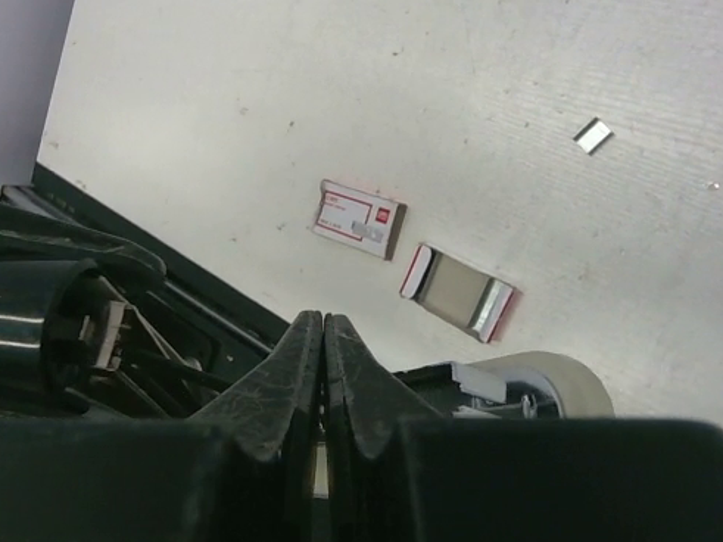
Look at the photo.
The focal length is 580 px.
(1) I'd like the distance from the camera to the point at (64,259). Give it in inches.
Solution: 4 inches
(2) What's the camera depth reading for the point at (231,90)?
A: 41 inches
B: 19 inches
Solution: B
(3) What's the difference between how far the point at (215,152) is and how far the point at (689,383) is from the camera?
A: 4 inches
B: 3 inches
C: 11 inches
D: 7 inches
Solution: D
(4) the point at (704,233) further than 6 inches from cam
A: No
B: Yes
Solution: B
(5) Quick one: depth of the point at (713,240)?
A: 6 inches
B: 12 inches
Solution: B
